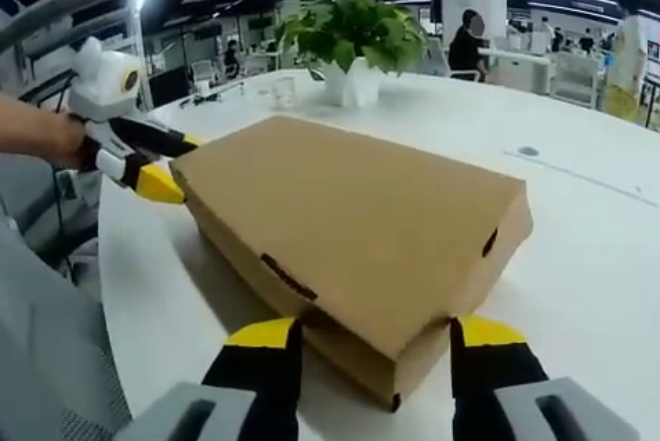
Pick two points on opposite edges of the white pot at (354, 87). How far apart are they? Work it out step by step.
True span ≈ 14.5 cm
Edge pixels: (326, 86), (381, 80)
Span in the image = √((381 - 326)² + (86 - 80)²) = 55 px
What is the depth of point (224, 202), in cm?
17.6
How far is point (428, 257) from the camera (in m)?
0.126
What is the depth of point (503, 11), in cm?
444.5
